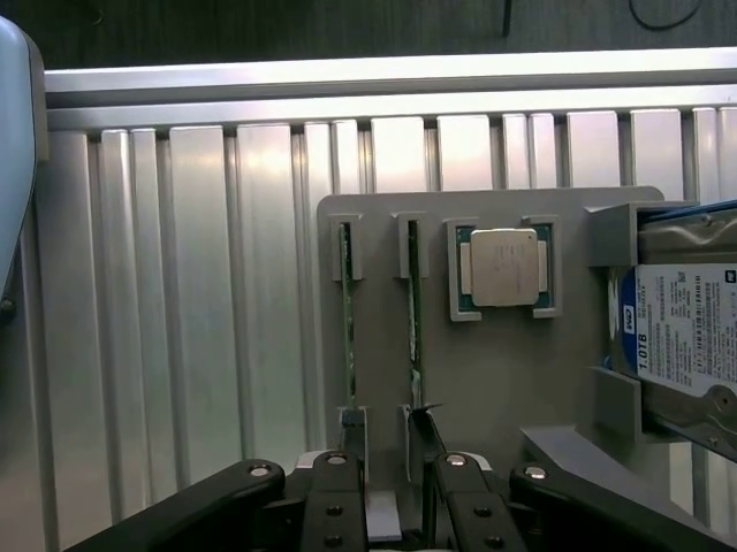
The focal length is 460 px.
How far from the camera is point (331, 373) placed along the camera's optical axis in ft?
0.88

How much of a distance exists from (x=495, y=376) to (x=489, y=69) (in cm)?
18.4

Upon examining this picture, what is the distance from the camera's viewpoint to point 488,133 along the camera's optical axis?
273mm

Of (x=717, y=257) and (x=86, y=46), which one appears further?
(x=86, y=46)

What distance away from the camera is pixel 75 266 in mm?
264

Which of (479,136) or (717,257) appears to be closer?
(717,257)

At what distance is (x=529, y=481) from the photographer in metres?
0.10

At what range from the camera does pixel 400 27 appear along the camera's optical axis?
1.10 meters

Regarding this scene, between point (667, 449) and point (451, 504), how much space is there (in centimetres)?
25.7

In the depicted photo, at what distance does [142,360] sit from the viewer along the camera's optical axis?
267 millimetres

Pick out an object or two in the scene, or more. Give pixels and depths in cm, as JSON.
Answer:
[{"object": "grey holder", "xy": [485, 380], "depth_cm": 26.7}, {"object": "inner ram", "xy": [415, 335], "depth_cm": 25.1}, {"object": "blue-labelled hard drive", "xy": [678, 335], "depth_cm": 20.7}, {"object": "outer ram", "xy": [348, 322], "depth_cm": 24.0}, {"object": "square silver CPU", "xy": [503, 267], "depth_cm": 25.2}, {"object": "slatted metal table", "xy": [230, 289], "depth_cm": 26.9}]

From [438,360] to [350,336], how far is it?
0.184 feet

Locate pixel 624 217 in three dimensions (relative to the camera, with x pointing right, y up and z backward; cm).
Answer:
(13.4, 3.3, -23.4)

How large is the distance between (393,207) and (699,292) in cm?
15.4

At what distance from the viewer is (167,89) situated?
26.6 centimetres

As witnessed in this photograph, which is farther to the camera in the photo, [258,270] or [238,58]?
[238,58]

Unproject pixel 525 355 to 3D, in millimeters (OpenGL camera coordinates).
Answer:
(94, -44, -268)

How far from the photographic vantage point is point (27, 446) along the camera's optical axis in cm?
26.5
